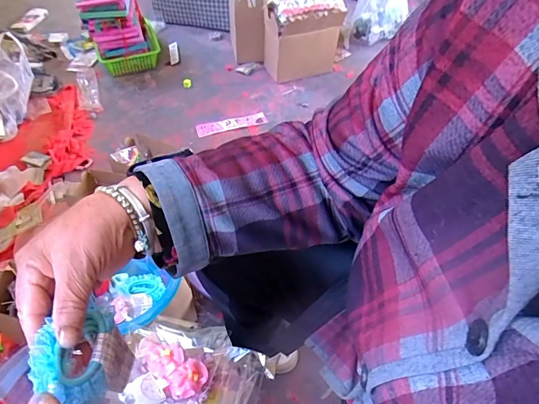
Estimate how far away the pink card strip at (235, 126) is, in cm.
126.2
